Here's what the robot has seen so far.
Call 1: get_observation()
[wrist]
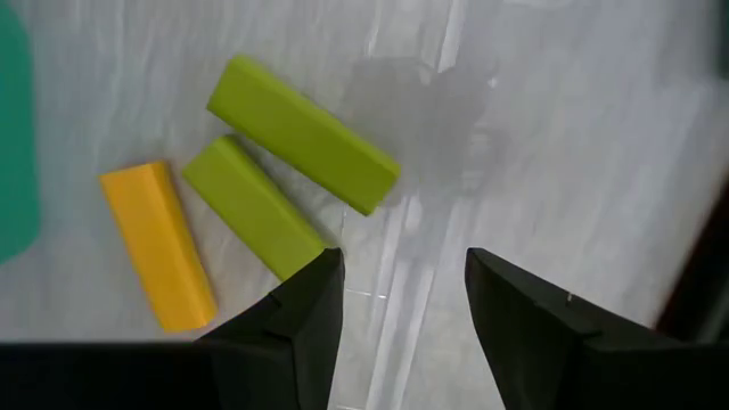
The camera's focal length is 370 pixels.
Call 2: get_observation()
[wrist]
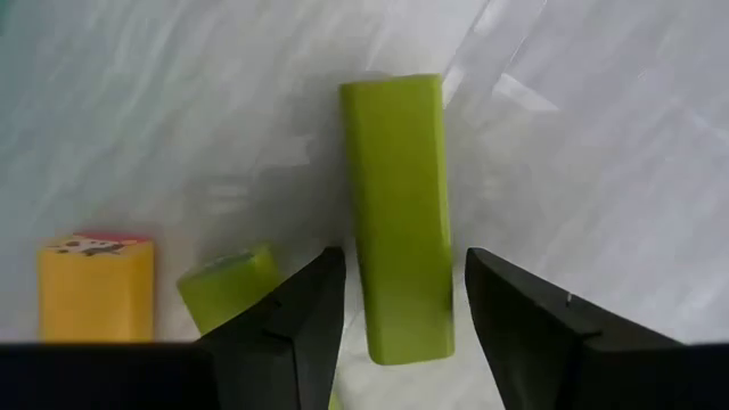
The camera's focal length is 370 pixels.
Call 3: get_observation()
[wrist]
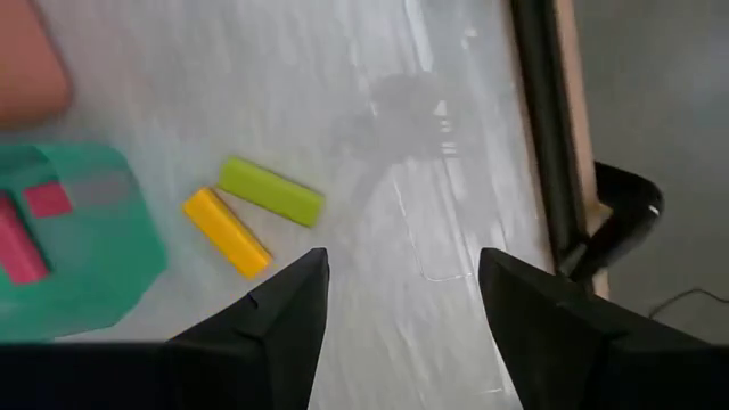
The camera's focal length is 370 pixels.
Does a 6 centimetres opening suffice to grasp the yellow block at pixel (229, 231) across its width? Yep
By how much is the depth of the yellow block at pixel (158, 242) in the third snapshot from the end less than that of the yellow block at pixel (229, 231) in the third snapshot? 12.1 centimetres
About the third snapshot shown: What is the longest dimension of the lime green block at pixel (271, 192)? 8.0 centimetres
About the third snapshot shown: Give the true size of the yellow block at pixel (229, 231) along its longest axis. 7.8 centimetres
